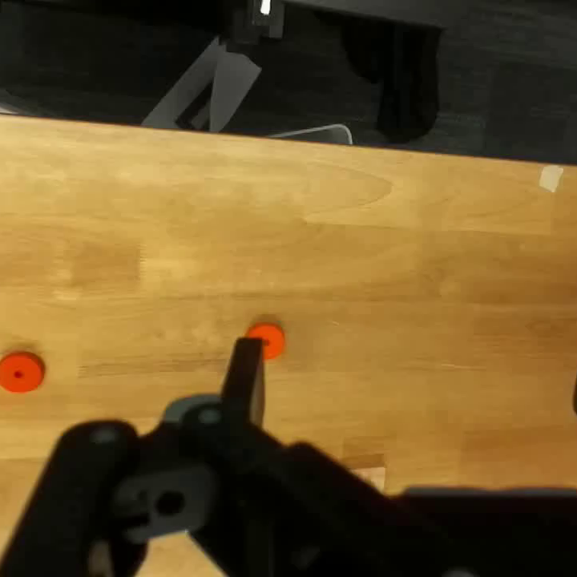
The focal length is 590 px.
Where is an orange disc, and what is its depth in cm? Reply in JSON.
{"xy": [20, 367], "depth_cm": 50.0}
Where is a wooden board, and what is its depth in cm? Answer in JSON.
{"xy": [94, 245], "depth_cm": 49.6}
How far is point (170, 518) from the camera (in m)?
0.11
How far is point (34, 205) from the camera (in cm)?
47.4
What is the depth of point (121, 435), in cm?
10.6
